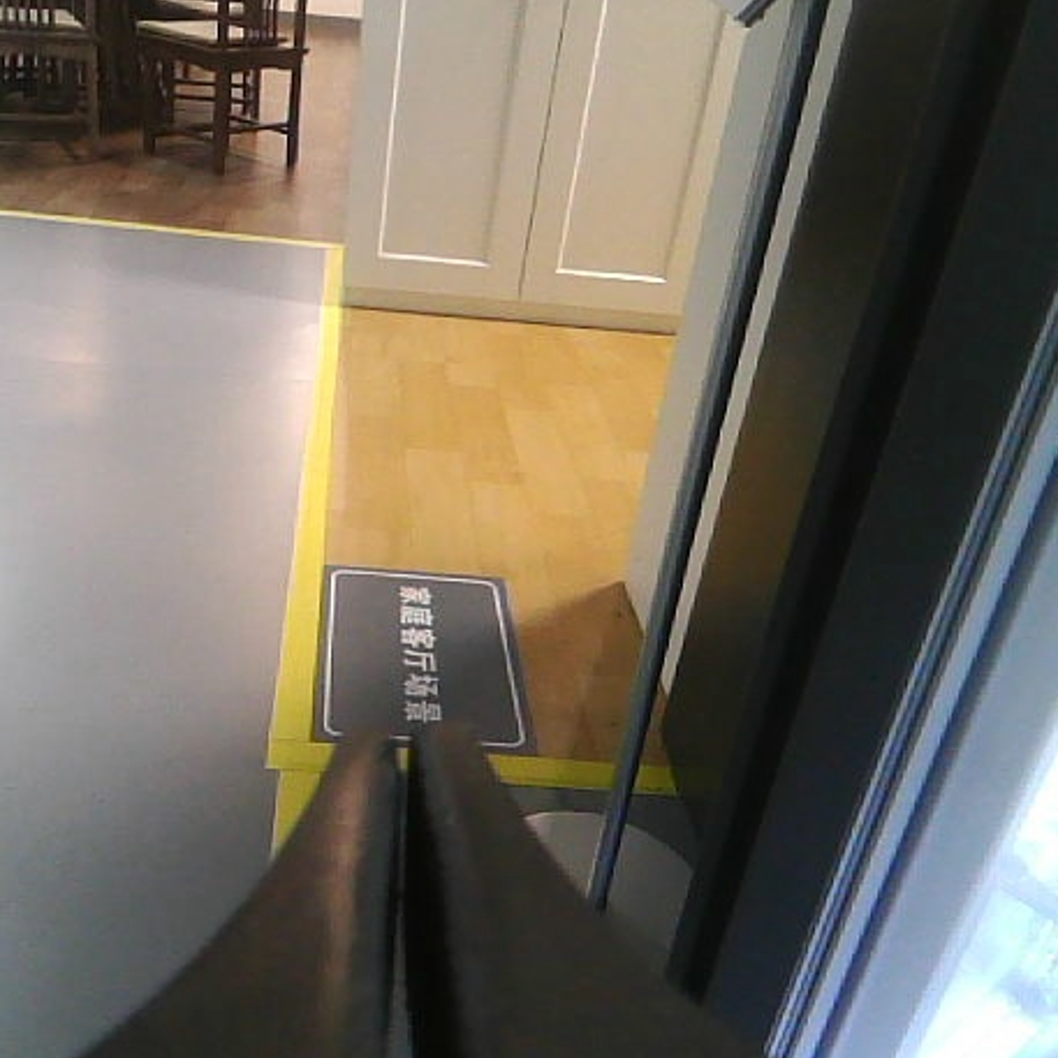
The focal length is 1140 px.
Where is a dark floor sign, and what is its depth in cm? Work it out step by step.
Pixel: (417, 644)
Endpoints: (323, 652), (519, 666)
Size in the image = sqrt((519 - 323)**2 + (666 - 652)**2) = 196 px
True size ~ 29.9 cm
Depth = focal length * true size / size in the image = 1140 * 29.9 / 196 = 173.9 cm
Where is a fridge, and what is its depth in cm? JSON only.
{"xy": [913, 725], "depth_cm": 42.0}
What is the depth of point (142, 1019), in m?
0.068
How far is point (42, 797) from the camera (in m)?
1.407
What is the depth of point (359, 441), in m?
2.416
